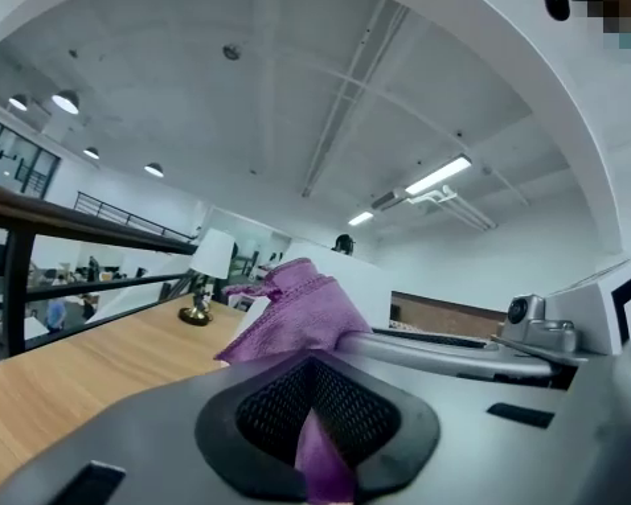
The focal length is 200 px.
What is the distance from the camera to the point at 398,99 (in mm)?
2119

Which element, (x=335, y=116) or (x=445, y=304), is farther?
(x=445, y=304)

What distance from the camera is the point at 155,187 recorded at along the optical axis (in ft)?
17.115

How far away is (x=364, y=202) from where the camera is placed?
5259 millimetres

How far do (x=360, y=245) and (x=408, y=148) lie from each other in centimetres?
386.8

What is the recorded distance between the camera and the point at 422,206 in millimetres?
3438

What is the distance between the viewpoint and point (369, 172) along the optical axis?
3.918 meters

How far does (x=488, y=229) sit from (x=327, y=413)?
4156 mm

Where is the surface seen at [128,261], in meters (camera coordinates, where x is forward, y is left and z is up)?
(4.696, 5.628, -0.276)

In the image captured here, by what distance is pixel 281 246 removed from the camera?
6599 millimetres

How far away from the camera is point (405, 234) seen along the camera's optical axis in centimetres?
531.7

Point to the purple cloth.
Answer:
(291,310)

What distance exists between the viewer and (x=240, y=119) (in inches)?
141.00

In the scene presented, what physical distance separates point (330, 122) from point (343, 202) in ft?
9.980

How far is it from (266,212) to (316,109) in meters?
3.828

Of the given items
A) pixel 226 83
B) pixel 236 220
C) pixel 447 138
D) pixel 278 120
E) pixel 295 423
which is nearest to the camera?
pixel 295 423

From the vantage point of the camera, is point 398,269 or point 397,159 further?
point 398,269

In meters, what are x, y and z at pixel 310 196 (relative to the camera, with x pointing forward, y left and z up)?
(6.145, 0.163, 1.774)
